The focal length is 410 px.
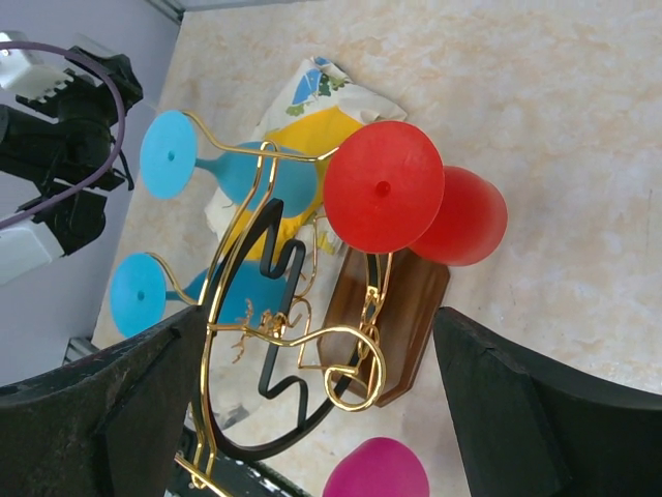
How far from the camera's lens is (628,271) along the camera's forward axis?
0.399 metres

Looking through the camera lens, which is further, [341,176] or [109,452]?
[341,176]

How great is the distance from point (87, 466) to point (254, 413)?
1.856ft

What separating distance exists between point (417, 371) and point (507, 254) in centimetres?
17.3

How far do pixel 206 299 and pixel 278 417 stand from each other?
361 mm

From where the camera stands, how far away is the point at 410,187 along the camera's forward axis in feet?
0.729

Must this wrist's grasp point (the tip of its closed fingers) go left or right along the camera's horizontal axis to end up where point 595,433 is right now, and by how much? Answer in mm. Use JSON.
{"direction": "right", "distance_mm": 44}

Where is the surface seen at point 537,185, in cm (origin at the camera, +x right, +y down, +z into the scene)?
(23.1, -7.4, 45.1)

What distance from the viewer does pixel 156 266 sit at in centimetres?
33.8

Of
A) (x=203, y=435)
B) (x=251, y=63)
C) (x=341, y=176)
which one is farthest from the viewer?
(x=251, y=63)

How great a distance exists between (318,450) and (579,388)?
20.78 inches

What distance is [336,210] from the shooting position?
24.2 cm

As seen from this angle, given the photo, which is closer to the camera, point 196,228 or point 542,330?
point 542,330

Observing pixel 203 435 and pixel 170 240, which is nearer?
pixel 203 435

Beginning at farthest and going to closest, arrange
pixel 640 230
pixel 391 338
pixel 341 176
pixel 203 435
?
pixel 391 338 > pixel 640 230 > pixel 203 435 > pixel 341 176

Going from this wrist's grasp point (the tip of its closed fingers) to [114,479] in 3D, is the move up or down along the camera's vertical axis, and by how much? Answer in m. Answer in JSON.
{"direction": "down", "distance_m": 0.027}

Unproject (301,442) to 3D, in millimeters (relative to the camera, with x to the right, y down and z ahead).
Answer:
(-40, 261, 553)

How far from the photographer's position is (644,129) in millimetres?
407

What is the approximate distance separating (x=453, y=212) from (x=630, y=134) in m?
0.276

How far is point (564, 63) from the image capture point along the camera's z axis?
45.3 centimetres

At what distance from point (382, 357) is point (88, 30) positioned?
83.8cm

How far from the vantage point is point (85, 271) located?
33.20 inches

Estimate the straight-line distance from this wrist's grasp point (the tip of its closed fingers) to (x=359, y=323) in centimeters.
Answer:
38.2

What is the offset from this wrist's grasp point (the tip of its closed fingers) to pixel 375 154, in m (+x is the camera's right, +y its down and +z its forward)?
(0.029, -0.076, 0.083)

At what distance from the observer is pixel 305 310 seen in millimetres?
578

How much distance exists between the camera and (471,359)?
0.362 feet

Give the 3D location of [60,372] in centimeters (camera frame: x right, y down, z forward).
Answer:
(-5.7, 2.5, 8.5)
